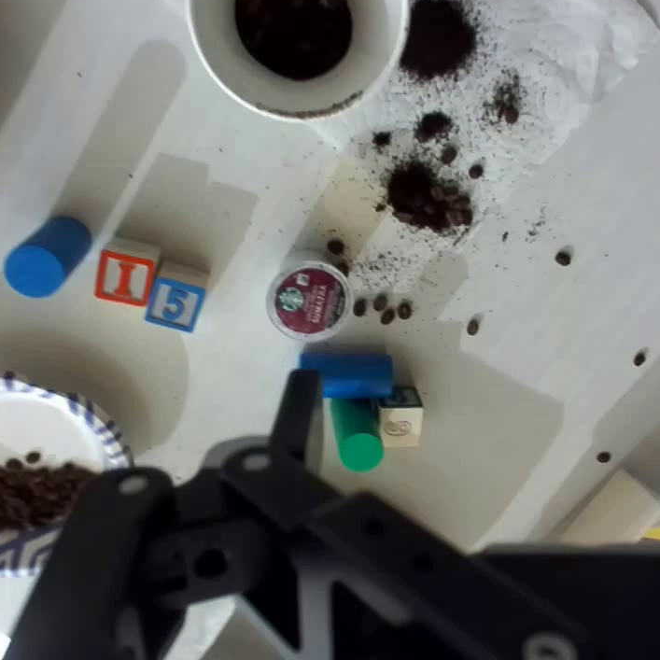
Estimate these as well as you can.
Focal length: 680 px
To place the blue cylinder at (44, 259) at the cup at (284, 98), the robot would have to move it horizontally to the right in the image.
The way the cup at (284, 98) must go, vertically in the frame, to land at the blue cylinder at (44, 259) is down.
